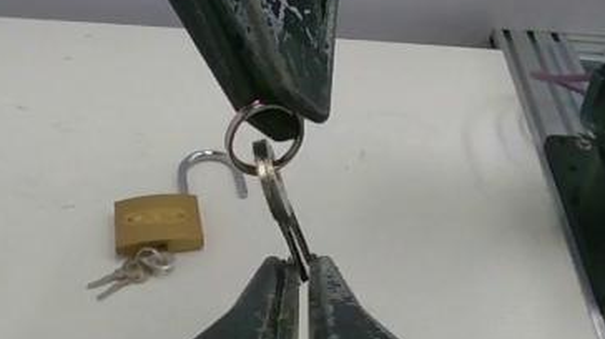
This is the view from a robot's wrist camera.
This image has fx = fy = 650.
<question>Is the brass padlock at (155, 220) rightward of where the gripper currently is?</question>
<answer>No</answer>
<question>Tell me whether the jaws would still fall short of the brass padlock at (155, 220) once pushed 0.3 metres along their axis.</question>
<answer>No</answer>
